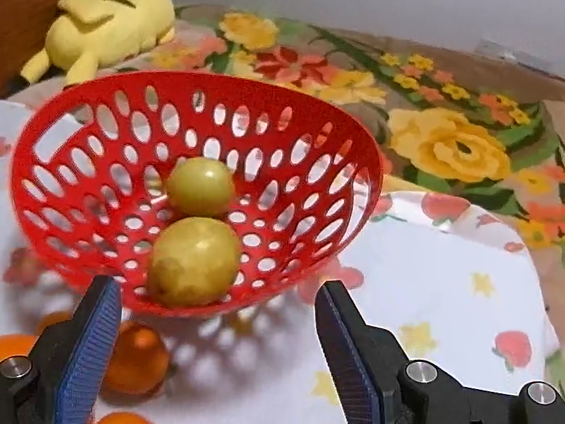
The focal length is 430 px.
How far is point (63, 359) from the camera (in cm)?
7.7
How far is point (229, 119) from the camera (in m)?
0.373
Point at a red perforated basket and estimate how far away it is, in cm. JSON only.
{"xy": [91, 207], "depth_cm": 33.5}
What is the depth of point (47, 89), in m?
0.953
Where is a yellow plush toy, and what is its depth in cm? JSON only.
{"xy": [115, 21], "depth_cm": 102.9}
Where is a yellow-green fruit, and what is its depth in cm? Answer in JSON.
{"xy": [196, 254], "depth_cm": 26.1}
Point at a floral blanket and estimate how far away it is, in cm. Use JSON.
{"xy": [506, 137], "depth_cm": 88.3}
